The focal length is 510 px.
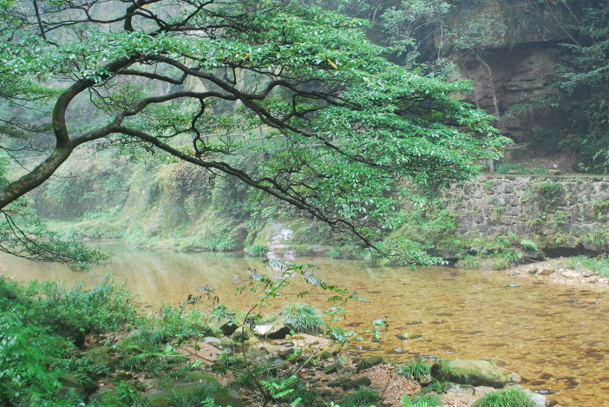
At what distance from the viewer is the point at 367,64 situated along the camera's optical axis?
626 centimetres

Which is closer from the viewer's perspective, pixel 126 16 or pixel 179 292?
pixel 126 16

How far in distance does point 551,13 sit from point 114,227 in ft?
69.4

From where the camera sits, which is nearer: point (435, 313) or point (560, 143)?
point (435, 313)

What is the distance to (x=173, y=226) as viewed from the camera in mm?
22498

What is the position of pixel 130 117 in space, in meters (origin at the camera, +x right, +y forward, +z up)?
(-2.54, 7.64, 1.27)

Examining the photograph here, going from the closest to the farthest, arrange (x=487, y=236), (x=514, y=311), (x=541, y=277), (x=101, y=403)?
(x=101, y=403)
(x=514, y=311)
(x=541, y=277)
(x=487, y=236)

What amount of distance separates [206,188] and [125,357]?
1574 centimetres

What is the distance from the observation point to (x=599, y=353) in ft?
21.4

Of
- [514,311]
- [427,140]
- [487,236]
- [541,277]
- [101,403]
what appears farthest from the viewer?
[487,236]

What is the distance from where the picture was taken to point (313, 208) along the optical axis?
21.9ft

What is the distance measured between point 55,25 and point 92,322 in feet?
13.9

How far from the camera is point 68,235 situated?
25.0m

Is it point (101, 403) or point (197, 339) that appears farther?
point (197, 339)

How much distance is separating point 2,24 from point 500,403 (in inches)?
273

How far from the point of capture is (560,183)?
1250cm

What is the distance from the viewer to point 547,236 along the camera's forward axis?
12.6 meters

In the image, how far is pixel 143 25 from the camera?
23.9 metres

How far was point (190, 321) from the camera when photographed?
8.50 metres

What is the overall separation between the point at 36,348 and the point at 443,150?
4387 millimetres

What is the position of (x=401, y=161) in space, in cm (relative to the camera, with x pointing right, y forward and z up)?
(113, 577, 48)

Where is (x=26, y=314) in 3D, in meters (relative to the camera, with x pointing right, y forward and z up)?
(-3.34, 6.45, -1.33)

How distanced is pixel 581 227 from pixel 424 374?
8.24 metres
